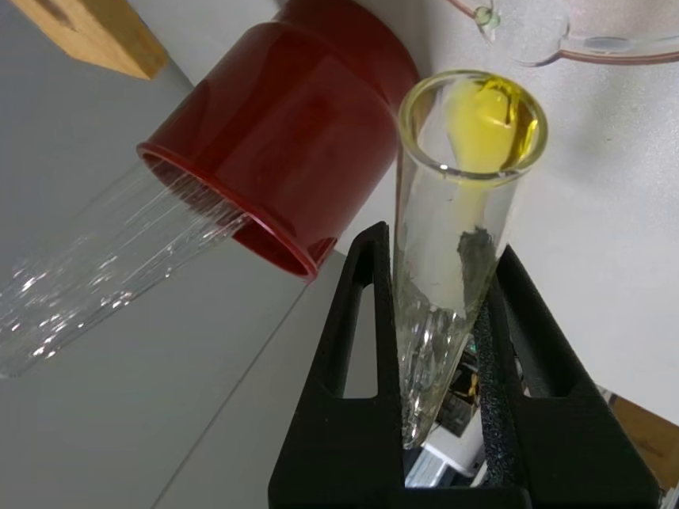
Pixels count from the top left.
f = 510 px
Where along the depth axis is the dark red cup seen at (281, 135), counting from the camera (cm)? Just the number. 17.4
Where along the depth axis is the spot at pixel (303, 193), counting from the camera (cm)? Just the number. 17.7
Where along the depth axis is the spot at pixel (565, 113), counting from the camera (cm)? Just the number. 17.4
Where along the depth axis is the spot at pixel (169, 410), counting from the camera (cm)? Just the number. 51.5
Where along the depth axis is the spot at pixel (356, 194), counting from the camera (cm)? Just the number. 19.7
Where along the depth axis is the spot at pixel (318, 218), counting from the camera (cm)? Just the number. 18.3
